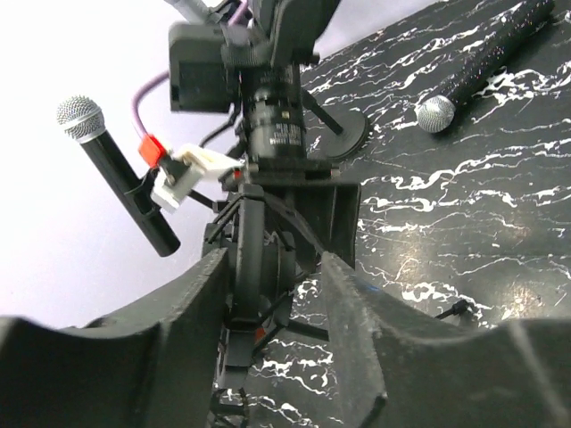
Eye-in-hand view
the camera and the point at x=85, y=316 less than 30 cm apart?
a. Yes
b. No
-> b
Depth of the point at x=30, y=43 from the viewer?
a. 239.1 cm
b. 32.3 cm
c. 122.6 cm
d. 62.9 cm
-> d
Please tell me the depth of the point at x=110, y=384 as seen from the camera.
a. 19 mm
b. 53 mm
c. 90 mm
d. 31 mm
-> b
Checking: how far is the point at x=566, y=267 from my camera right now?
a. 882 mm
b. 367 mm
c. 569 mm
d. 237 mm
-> b
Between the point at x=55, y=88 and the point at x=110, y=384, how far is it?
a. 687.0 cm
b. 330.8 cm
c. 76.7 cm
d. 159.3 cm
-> c
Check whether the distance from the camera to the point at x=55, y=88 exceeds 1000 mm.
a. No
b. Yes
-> a
